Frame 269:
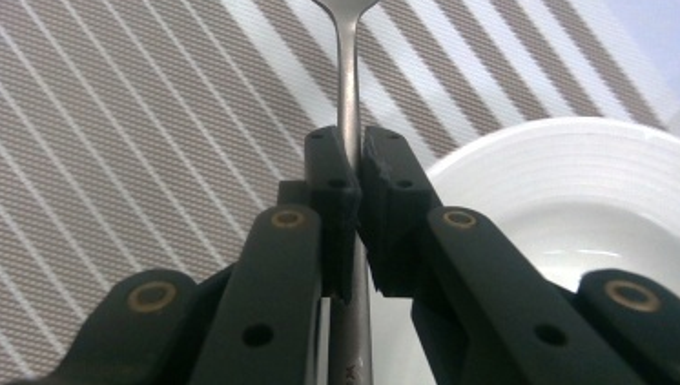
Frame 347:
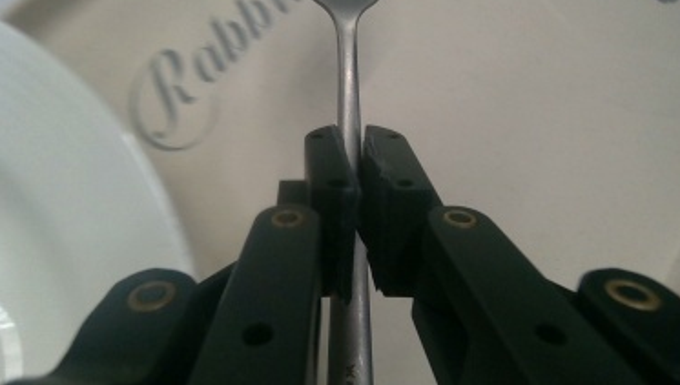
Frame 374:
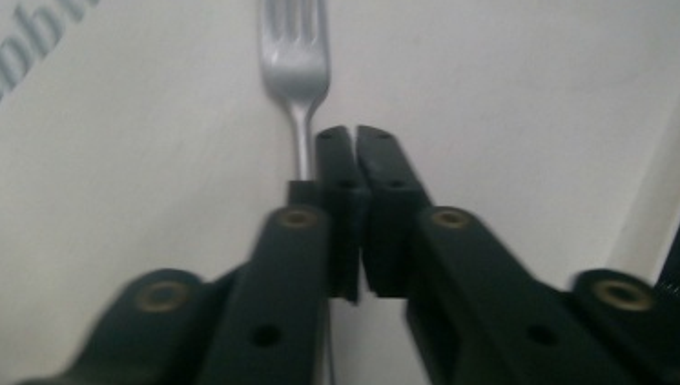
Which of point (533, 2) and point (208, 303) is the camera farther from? Point (533, 2) is more distant.
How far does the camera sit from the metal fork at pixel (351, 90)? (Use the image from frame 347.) 11.7 centimetres.
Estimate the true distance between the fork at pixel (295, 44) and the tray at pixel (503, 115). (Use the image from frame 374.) Best guess: 8.2 centimetres.
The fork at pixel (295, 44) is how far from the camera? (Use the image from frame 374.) 13.8 centimetres.
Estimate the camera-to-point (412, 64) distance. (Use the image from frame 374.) Point (412, 64) sits about 14.8 centimetres away.
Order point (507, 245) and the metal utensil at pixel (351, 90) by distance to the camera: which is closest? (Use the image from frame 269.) Point (507, 245) is nearer.
